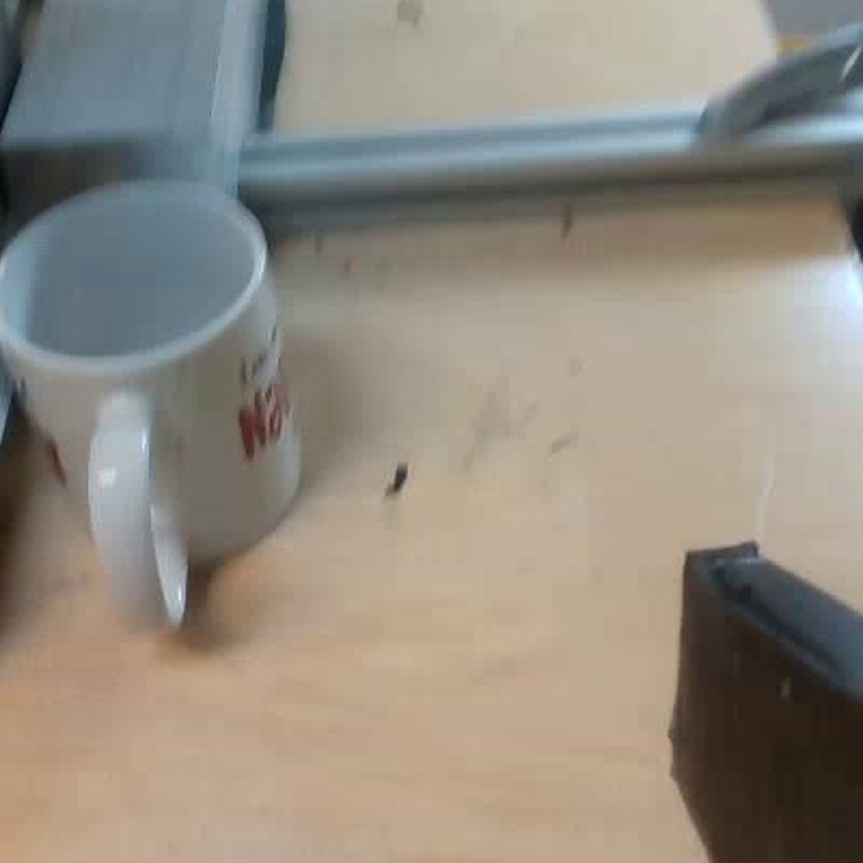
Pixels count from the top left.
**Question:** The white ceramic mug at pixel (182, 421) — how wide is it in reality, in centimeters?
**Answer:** About 7.0 cm.

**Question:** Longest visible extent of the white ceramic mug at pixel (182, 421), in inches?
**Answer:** About 4.7 in.

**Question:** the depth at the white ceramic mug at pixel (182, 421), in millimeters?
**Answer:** About 365 mm.

